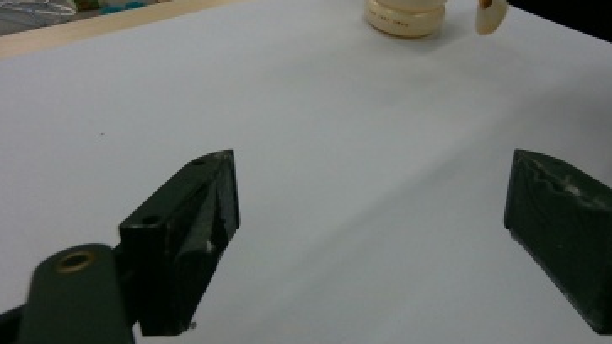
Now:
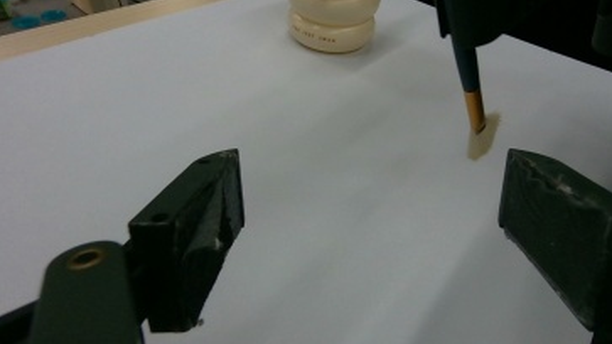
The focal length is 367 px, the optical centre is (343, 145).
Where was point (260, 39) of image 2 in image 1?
[337, 22]
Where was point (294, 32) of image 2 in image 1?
[369, 16]
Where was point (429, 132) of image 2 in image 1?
[494, 111]
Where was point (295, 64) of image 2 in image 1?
[370, 45]
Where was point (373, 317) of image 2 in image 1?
[441, 254]
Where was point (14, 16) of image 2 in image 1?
[103, 5]
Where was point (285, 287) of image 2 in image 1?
[365, 222]
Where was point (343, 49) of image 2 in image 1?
[414, 34]
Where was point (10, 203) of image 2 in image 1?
[144, 136]
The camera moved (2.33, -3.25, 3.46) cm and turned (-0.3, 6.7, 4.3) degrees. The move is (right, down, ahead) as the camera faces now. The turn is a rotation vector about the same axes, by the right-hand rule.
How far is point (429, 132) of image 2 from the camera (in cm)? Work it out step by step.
In image 1: (494, 111)
Lens distortion: small
With the camera's turn undone = (494, 111) rotated by (0.3, -6.7, -4.3) degrees = (443, 101)
Shift in y = 101 - 132 = -31 px
Pixels from centre = 101 - 145 = -44 px
Depth = (focal length * move down - pixels from centre * move ahead) / shift = (367 * (-3.25) - (-44) * 3.46) / (-31) = (-1192.75 - (-152.24)) / (-31) = -1040.51 / (-31) = 33.6 cm
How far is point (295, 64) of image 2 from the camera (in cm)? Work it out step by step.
In image 1: (370, 45)
Lens distortion: small
With the camera's turn undone = (370, 45) rotated by (0.3, -6.7, -4.3) degrees = (319, 43)
Shift in x = 319 - 295 = 24 px
Pixels from centre = 319 - 343 = -24 px
Depth = (focal length * move right - pixels from centre * move ahead) / shift = (367 * 2.33 - (-24) * 3.46) / 24 = (855.11 - (-83.04)) / 24 = 938.15 / 24 = 39.1 cm
